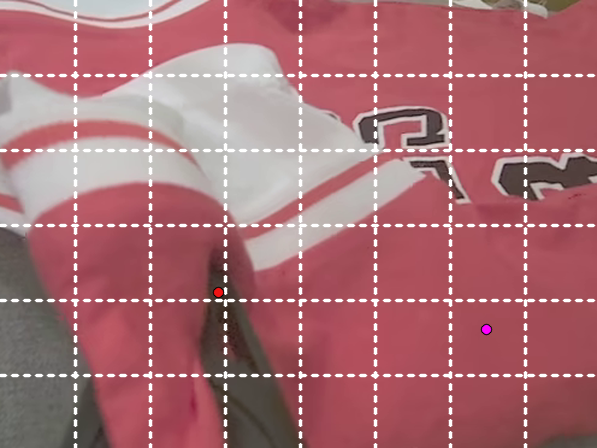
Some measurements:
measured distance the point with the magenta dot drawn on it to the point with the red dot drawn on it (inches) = 3
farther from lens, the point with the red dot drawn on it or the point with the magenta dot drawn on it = point with the magenta dot drawn on it
